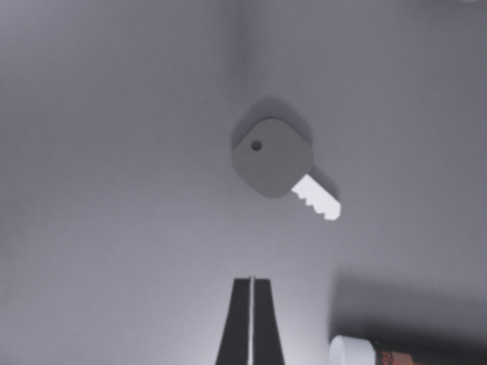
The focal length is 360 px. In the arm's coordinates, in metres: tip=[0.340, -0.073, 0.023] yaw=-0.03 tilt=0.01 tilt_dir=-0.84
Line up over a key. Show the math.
Key: pixel (281, 165)
Going straight down, the gripper lands at: (252, 242)
Error right in the image: about 0.010 m
Error up in the image: about 0.033 m
Image right, in the arm's axes = (cos(yaw), sin(yaw)) = (cos(-0.03), sin(-0.03)) = (1.000, -0.030)
Image up, in the arm's axes = (-sin(yaw), cos(yaw)) = (0.030, 1.000)
Move = error right * image right + error up * image up = 0.010 * (1.000, -0.030) + 0.033 * (0.030, 1.000) = (0.011, 0.033) m
Target = tip + move = (0.340, -0.073) + (0.011, 0.033) = (0.351, -0.040) m
Distance to move = sqrt(0.011^2 + 0.033^2) = 0.035 m
Lined up before moving (within 0.02 m)? 0.035 >= 0.02, so no
